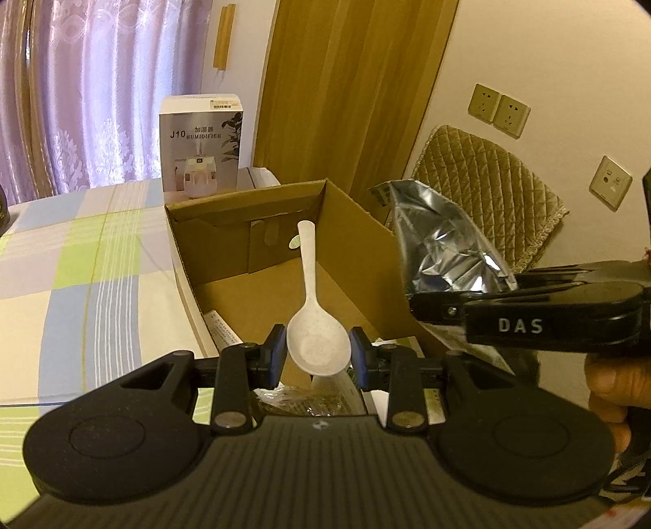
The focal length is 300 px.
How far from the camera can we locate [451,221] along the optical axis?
16.6 centimetres

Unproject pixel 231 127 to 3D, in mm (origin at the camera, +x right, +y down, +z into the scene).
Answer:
(-139, -207, 429)

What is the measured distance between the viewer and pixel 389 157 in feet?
2.796

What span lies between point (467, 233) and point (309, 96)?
0.572 m

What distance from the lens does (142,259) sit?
15.38 inches

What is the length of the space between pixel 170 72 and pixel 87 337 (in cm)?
120.3

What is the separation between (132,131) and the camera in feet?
3.577

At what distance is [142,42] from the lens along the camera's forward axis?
848 millimetres

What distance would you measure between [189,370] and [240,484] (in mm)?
52

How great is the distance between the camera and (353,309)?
0.405 meters

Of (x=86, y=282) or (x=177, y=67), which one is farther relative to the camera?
(x=177, y=67)

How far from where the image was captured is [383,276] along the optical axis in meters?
0.350

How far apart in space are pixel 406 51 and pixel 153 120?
1.087 m

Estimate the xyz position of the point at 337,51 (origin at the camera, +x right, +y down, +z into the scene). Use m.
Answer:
(0.035, -0.458, 0.553)

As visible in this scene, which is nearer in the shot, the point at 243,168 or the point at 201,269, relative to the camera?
the point at 201,269

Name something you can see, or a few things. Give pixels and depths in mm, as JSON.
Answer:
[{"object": "humidifier carton", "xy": [202, 147], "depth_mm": 432}, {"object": "white speckled spoon", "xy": [315, 326], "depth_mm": 167}, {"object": "open cardboard box", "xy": [354, 228], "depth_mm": 371}, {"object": "checked tablecloth", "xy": [81, 261], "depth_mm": 355}]

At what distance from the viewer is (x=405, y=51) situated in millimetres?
621

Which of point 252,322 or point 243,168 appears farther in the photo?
point 243,168
